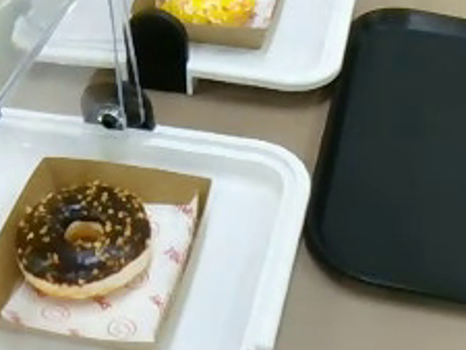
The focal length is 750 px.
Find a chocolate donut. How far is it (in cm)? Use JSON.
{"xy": [85, 239], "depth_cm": 49.3}
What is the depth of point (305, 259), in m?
0.529
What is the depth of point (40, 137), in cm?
58.3
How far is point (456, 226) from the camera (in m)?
0.547
